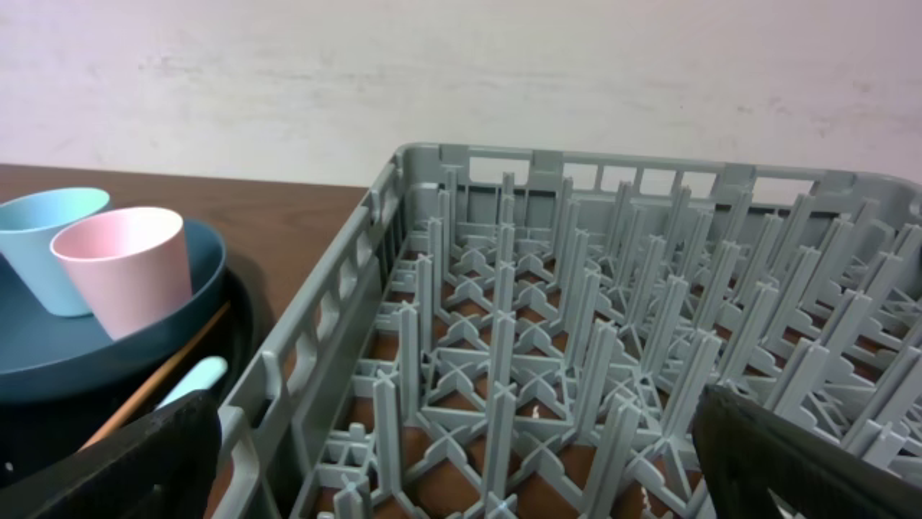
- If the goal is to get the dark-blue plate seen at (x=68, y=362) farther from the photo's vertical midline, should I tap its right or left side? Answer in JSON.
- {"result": "right"}
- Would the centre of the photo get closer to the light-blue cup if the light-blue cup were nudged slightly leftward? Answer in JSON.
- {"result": "no"}
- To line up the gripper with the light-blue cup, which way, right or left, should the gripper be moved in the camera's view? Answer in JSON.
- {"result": "left"}
